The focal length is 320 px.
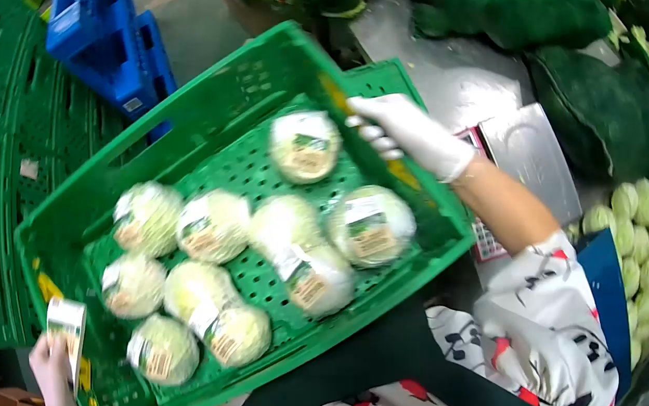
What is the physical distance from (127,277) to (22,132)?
2.176ft

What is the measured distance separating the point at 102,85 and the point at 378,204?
1221 mm

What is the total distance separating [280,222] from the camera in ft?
1.50

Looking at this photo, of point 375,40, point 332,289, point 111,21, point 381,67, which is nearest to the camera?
point 332,289

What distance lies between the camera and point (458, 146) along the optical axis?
0.33 m

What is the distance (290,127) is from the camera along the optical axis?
479 millimetres

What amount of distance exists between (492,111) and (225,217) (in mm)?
807

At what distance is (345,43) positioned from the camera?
4.508 feet

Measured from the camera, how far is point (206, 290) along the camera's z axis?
0.45 metres

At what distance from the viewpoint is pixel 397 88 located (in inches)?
25.69

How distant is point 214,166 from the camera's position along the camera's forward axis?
23.59 inches

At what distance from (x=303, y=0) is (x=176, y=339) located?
0.85 meters

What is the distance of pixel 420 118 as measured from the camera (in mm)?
340

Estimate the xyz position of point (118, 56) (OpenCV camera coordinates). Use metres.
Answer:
(-0.851, -0.629, 1.048)

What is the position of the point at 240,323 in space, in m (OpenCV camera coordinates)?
(-0.119, 0.180, 0.440)

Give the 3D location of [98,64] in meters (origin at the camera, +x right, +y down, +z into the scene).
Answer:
(-0.918, -0.581, 0.993)

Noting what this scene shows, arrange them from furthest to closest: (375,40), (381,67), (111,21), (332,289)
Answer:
(111,21)
(375,40)
(381,67)
(332,289)

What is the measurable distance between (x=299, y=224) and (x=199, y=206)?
15.6cm

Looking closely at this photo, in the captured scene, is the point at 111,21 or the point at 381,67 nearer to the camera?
the point at 381,67

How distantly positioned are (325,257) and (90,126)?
1131 millimetres

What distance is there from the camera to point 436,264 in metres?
0.34

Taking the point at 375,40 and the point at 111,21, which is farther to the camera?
the point at 111,21
